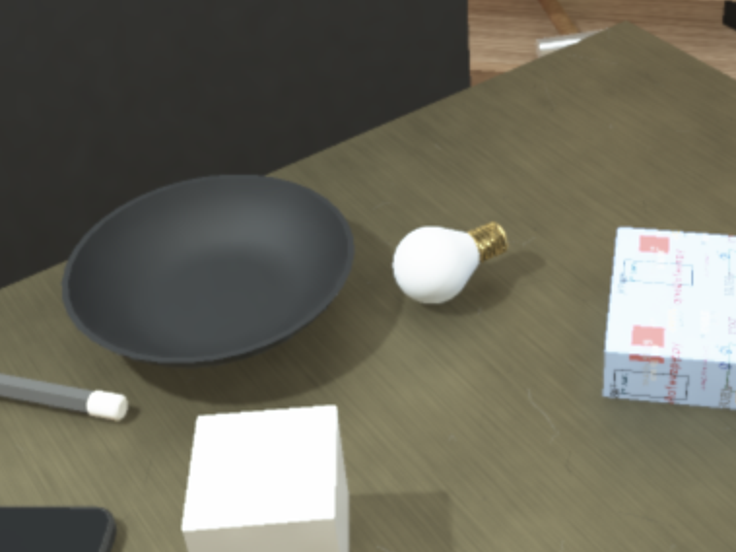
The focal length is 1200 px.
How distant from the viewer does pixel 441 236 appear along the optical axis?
56.9 cm

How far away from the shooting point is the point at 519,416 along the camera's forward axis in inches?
20.77

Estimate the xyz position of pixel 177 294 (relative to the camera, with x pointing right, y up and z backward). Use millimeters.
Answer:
(-93, -9, -603)

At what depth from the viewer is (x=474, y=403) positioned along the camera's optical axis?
0.536m

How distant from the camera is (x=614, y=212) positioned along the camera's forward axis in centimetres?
62.9

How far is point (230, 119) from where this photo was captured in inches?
35.23

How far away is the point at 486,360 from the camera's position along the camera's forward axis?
0.555 metres

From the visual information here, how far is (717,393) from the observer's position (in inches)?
20.23

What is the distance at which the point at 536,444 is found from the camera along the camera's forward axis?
515 mm

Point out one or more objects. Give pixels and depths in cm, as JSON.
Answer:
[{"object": "cube", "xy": [268, 512], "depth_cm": 43.5}, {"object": "box", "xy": [694, 321], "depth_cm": 52.0}, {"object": "bowl", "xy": [208, 271], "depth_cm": 61.5}]
